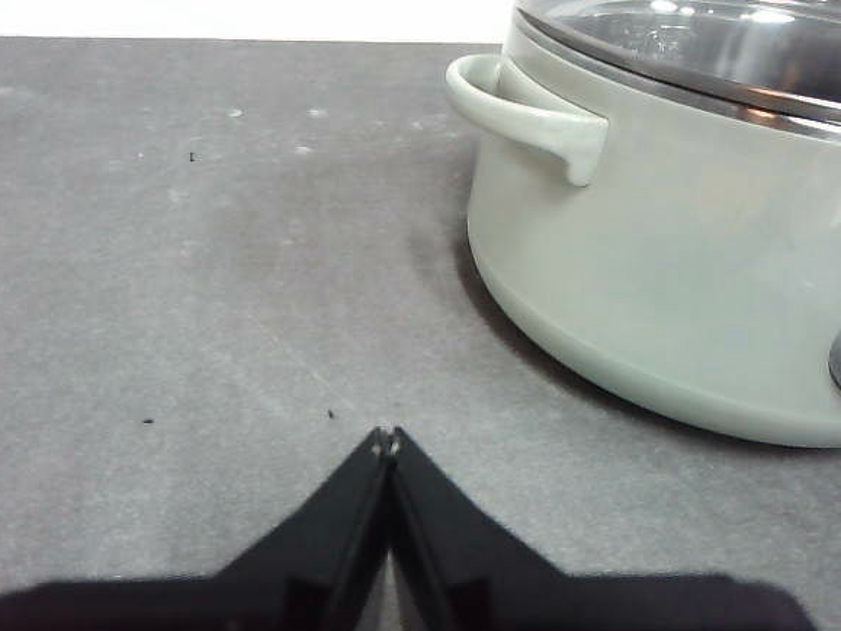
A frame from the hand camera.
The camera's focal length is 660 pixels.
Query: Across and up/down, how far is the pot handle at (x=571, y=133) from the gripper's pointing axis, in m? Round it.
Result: Right by 0.06 metres and up by 0.05 metres
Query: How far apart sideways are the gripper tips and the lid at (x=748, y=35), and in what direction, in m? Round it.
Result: Right by 0.19 metres
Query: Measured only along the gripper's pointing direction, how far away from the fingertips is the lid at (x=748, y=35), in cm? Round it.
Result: Approximately 27 centimetres
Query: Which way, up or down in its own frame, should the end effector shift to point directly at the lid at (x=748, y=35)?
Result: Up
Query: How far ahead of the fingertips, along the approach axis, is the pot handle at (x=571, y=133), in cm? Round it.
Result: Approximately 12 centimetres
